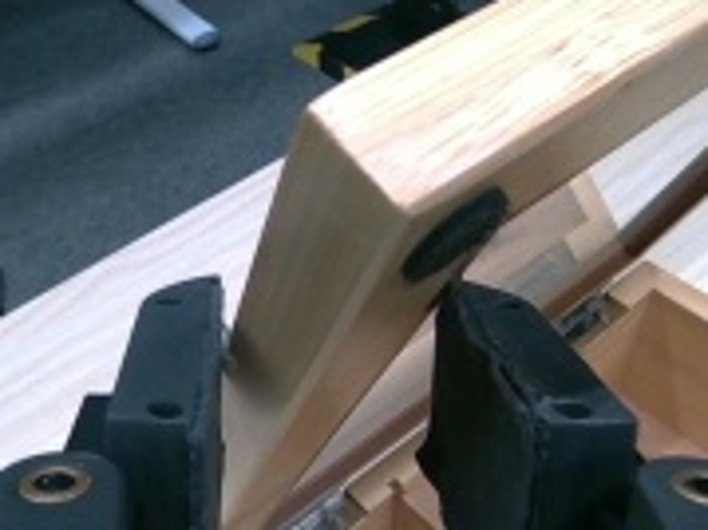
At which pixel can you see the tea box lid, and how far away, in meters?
[607, 53], 0.077 meters

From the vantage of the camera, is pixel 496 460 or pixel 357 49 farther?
pixel 357 49

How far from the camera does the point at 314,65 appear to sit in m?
1.861

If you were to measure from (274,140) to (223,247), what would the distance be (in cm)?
121.8

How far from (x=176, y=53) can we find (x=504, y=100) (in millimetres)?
1954

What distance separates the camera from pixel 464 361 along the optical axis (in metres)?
0.096

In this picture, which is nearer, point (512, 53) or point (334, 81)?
point (512, 53)

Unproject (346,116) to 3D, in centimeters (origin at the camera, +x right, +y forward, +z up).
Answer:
(-0.1, 7.2, 1.2)

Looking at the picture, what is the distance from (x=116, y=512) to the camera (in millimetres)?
64

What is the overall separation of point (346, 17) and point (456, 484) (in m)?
2.005

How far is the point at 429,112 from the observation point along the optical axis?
0.238 ft

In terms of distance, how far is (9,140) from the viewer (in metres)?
1.701

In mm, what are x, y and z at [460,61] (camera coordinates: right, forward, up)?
(9, 76, 17)

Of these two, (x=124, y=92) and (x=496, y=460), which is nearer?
(x=496, y=460)

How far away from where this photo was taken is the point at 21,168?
163.5 centimetres

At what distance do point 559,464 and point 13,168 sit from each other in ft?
5.630

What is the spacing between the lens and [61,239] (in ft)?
4.857

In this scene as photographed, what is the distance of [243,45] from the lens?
1.933 metres
